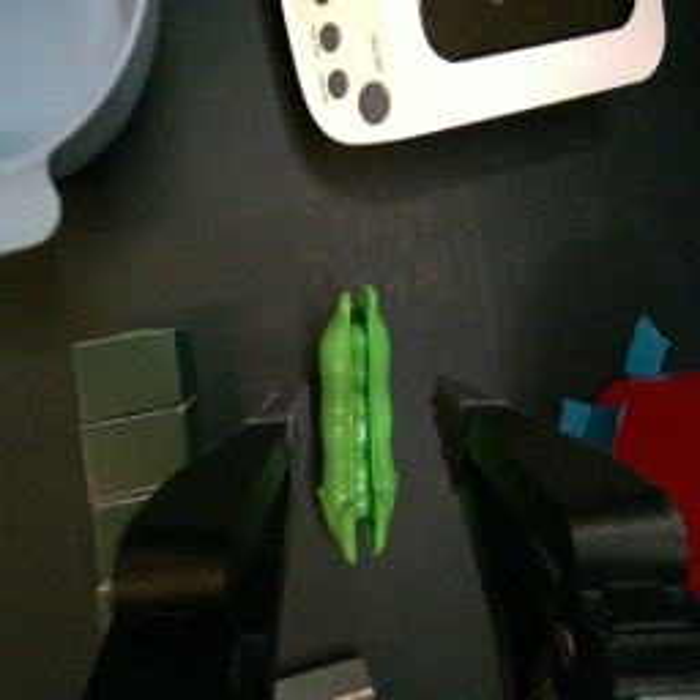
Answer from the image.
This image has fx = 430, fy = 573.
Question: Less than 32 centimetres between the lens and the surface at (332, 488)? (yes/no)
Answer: Yes.

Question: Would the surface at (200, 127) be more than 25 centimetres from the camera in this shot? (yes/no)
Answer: No.

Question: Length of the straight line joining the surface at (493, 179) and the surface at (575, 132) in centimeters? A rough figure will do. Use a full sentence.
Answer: As the crow flies, the surface at (493, 179) to the surface at (575, 132) is 6 centimetres.

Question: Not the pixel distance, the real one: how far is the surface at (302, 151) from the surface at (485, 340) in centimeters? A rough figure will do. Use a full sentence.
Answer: Measured point to point, the surface at (302, 151) and the surface at (485, 340) are 12 centimetres apart.

